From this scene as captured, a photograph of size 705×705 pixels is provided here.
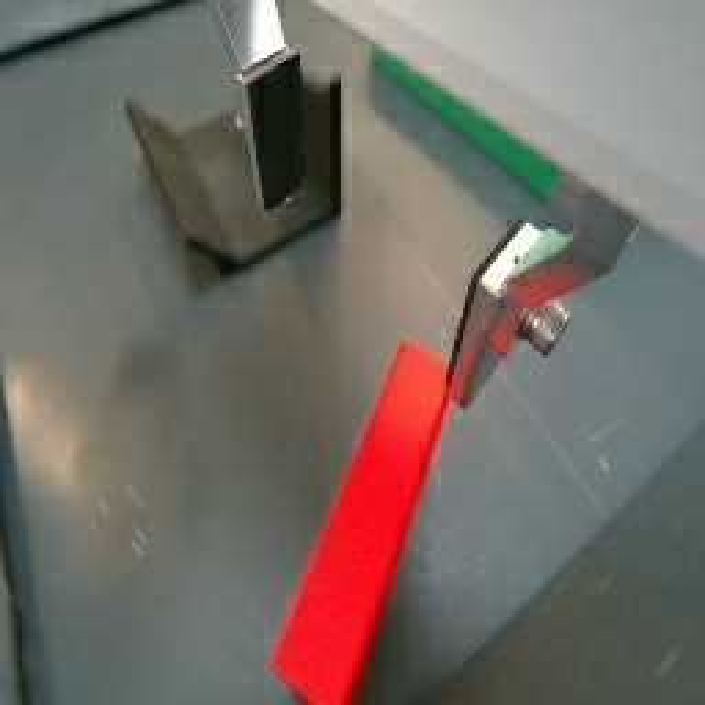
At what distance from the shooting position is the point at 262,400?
0.777 ft

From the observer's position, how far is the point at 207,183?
0.998ft

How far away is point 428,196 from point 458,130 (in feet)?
0.22

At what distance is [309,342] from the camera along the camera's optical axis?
253mm

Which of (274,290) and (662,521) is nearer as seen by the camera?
(662,521)

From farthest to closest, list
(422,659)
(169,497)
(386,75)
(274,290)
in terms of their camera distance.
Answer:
1. (386,75)
2. (274,290)
3. (169,497)
4. (422,659)

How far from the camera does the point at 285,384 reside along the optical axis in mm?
241

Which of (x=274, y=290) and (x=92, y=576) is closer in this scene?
(x=92, y=576)

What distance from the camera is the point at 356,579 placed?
0.446 ft

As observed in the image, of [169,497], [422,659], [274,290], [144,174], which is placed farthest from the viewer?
[144,174]

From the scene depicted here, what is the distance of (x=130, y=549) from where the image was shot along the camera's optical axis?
202 millimetres

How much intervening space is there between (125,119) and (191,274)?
0.15m

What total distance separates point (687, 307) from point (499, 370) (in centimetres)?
12.9

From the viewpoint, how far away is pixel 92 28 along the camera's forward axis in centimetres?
40.8

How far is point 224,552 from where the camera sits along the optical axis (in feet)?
0.66

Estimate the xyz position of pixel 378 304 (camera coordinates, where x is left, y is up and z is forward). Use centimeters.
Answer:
(-2.1, 2.2, 26.5)

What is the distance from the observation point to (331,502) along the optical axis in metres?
0.21

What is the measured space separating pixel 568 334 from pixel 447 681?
16.4 cm

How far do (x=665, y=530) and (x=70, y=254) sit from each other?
353 mm

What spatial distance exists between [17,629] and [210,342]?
0.13 m

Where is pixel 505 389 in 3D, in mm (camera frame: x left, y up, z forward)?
(-90, -16, 239)

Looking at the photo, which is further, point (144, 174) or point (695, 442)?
point (144, 174)

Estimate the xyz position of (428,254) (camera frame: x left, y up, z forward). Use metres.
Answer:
(-0.055, 0.048, 0.283)
